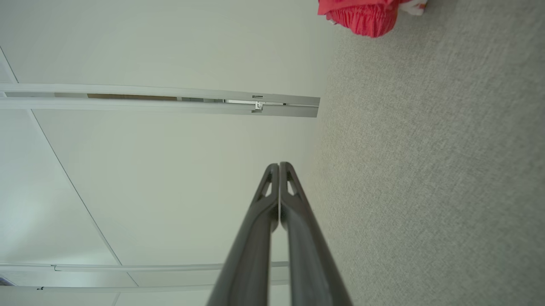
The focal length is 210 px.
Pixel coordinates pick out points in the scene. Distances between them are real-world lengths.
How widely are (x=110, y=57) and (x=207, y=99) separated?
29.9 cm

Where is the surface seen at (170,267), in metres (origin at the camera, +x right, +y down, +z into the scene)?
(-0.592, 0.673, 1.190)

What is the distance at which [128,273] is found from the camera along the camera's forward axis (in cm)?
120.2

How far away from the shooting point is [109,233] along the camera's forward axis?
38.92 inches

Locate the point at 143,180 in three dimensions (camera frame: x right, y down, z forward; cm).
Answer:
(-52.2, 12.0, 83.4)

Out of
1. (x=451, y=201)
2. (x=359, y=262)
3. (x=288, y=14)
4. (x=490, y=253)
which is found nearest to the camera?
(x=490, y=253)

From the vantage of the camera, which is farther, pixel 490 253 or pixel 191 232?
pixel 191 232

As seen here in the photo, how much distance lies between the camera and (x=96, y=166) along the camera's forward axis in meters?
0.776

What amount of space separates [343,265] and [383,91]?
0.724 ft

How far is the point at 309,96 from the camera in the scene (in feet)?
2.367

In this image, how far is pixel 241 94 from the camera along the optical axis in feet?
2.291

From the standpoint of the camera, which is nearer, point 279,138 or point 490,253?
point 490,253

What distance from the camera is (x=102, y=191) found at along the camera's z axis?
0.843 metres

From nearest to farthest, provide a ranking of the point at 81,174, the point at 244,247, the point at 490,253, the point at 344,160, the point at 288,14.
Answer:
the point at 244,247 → the point at 490,253 → the point at 344,160 → the point at 288,14 → the point at 81,174

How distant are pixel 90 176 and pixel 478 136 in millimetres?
1079

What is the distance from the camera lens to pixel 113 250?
1069 mm

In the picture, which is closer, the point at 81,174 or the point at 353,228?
the point at 353,228

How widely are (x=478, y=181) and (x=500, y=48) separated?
76mm

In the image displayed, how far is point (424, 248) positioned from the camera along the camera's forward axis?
0.156 meters

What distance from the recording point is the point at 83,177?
79.8 centimetres

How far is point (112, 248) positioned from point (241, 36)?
1.213 metres

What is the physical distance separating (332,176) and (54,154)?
979mm

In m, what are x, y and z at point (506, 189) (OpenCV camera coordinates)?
(0.125, 0.021, 0.107)
